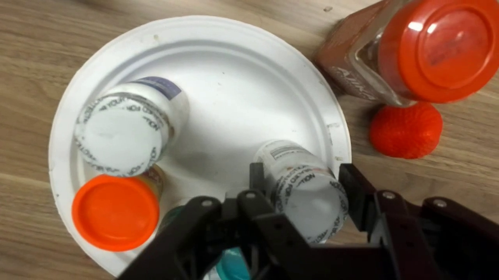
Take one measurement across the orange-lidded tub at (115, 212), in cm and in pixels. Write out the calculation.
Actual size ≈ 5.1 cm
Edge pixels: (72, 211), (158, 216)
Apparent size = √((158 - 72)² + (216 - 211)²) = 86 px
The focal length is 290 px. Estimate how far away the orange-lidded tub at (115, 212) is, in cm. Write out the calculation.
Distance = focal length · actual size / apparent size = 290 · 5.1 / 86 = 17.2 cm
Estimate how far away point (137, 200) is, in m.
0.175
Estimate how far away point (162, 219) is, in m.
0.216
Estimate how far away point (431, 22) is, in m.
0.107
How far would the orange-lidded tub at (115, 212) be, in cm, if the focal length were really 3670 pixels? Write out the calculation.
Distance = focal length · actual size / apparent size = 3670 · 5.1 / 86 = 217.6 cm
